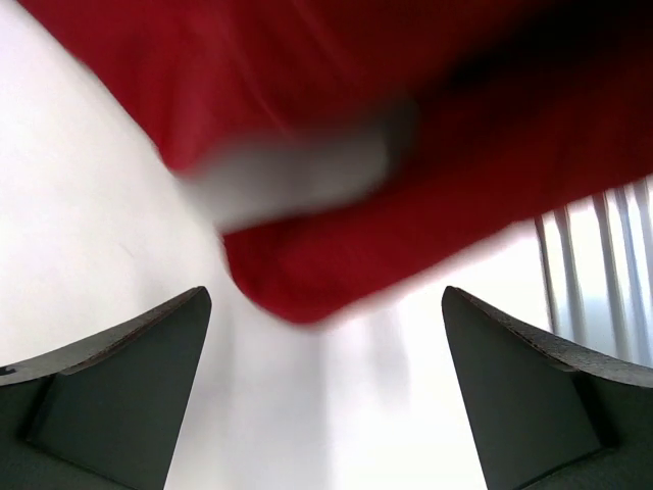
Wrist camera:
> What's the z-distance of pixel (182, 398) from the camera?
12.4 centimeters.
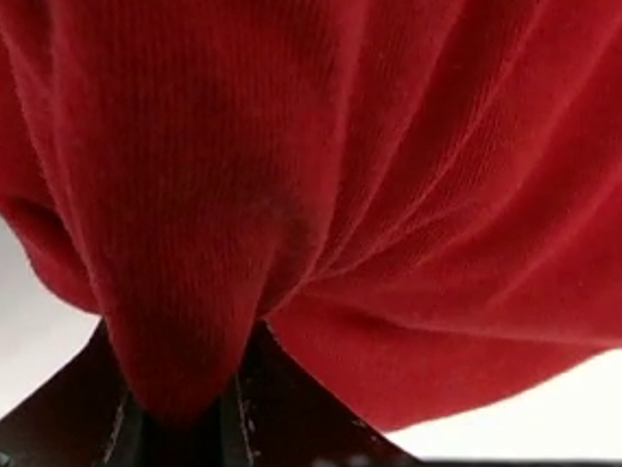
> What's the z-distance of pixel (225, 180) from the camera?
9.9 centimeters.
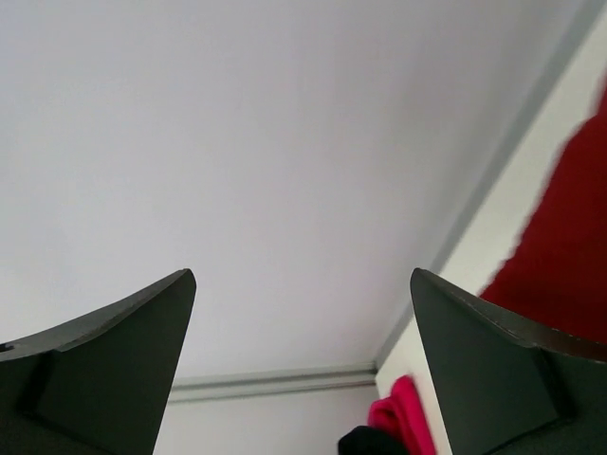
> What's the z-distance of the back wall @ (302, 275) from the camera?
38.6 centimeters.
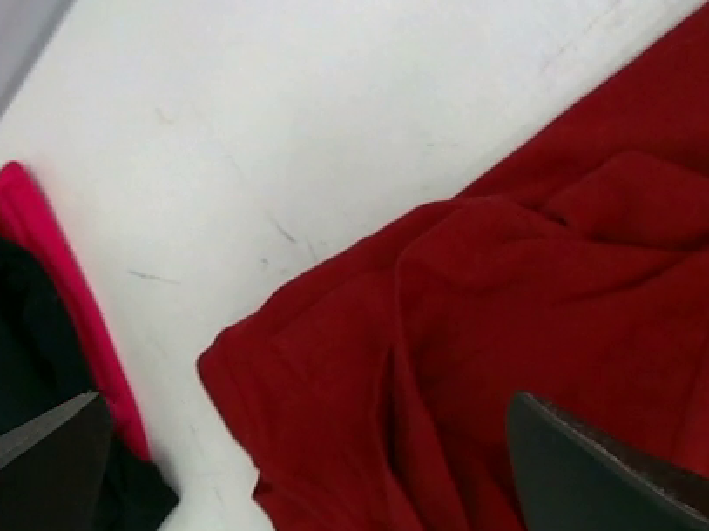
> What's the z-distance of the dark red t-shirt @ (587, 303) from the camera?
25.5 centimeters.
